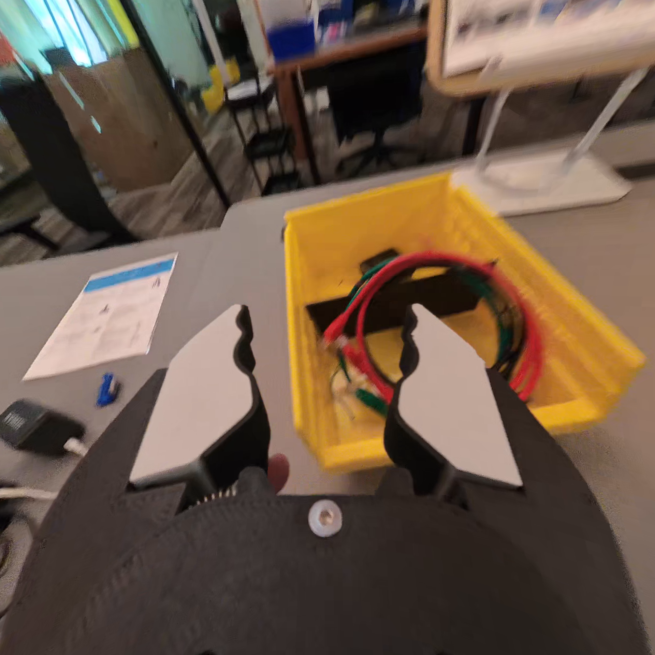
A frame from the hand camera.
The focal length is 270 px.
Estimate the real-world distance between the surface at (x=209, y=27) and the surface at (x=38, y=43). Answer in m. 2.765 meters
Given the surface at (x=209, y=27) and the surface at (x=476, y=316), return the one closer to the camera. the surface at (x=476, y=316)
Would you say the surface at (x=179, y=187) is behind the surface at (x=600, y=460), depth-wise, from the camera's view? yep
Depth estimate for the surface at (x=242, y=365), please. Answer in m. 0.095 meters
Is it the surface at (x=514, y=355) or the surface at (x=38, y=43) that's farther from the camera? the surface at (x=38, y=43)
